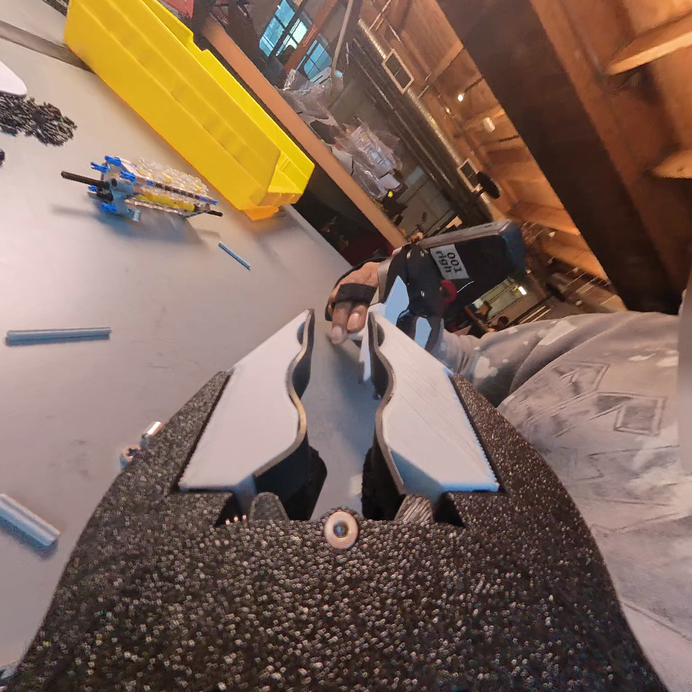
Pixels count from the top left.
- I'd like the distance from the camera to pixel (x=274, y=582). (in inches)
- 1.8 in.
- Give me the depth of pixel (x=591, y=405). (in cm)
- Estimated at 27.0 cm.
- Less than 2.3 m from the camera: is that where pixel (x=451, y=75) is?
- no
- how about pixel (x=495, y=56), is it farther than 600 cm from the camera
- no
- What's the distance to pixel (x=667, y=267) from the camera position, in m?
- It's about 3.624 m away.
